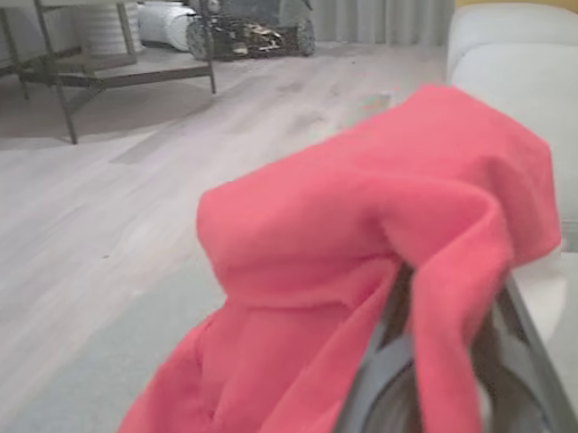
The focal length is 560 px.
Prompt: Can you tell how far point (x=375, y=43) is from the camera?
[a] 2.2m [b] 3.7m
Response: b

Prompt: Tell me: point (x=182, y=31) or point (x=67, y=275), which is nearer the camera?
[a] point (x=182, y=31) [b] point (x=67, y=275)
Response: b

Prompt: How far is point (x=388, y=10) from where the picture was taken?
[a] 1.2m [b] 6.2m [c] 2.1m [d] 3.6m
Response: d

Prompt: Out of point (x=83, y=260) and point (x=14, y=132), which is closer in?
[a] point (x=14, y=132) [b] point (x=83, y=260)
Response: b

